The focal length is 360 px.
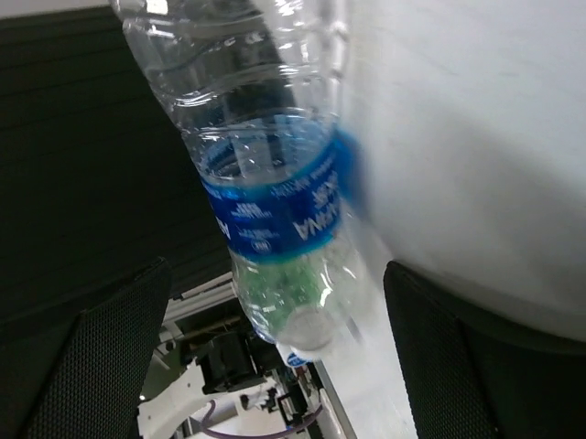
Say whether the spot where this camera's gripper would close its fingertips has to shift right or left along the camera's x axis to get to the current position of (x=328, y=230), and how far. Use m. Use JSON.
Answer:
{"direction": "right", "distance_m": 0.021}

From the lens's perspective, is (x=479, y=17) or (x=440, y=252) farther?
(x=440, y=252)

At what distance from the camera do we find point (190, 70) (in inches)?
4.95

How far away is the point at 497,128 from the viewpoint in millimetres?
72

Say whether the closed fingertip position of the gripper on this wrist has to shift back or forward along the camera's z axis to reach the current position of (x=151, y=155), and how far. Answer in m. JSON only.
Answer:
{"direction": "forward", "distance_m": 0.050}

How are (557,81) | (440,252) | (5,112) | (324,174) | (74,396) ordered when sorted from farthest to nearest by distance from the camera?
1. (5,112)
2. (324,174)
3. (440,252)
4. (74,396)
5. (557,81)

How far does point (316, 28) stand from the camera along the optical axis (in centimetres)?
11.7

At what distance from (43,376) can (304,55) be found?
0.116 m

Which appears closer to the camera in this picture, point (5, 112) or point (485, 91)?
point (485, 91)

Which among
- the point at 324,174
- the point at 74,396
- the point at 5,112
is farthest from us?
the point at 5,112

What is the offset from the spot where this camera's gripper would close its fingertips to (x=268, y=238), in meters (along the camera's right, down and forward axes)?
(-0.004, -0.011, -0.005)

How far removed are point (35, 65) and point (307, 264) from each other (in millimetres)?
166

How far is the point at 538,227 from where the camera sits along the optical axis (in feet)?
0.230

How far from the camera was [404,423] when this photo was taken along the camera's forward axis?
20.4 centimetres

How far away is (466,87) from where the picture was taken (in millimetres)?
75

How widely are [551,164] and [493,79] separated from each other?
20 mm

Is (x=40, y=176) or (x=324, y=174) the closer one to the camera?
(x=324, y=174)

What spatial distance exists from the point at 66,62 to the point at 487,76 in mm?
196

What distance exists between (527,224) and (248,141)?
0.304 ft

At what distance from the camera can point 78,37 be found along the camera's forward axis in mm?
182

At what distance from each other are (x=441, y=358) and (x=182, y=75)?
0.122 meters

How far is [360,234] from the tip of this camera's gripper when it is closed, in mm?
42

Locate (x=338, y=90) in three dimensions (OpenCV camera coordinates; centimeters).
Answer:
(1.6, -4.9, 13.0)

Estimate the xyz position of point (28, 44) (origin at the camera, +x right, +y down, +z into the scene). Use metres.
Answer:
(-0.131, -0.090, 0.176)

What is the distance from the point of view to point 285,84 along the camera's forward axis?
0.128m

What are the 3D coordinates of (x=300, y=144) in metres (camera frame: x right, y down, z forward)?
(0.003, -0.030, 0.132)

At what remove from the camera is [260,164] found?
0.132 metres
